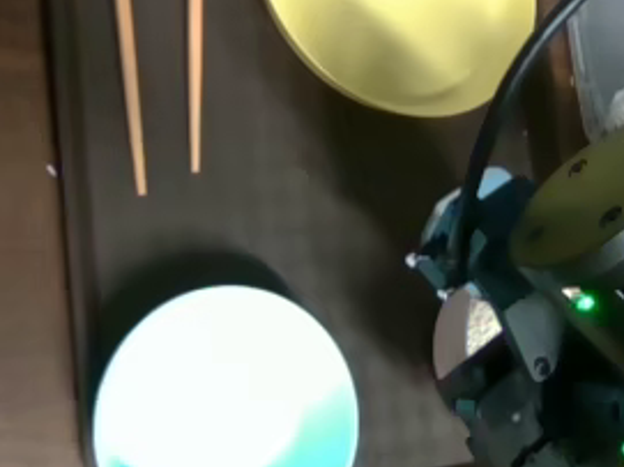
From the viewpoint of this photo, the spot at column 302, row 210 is sixteen inches away.
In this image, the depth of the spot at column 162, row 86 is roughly fifteen inches.
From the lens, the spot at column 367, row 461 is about fifteen inches away.
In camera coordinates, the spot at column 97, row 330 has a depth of fourteen inches.
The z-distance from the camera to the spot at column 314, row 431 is fourteen inches.
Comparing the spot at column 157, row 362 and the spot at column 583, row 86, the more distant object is the spot at column 583, row 86.
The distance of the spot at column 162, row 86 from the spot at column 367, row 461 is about nine inches.
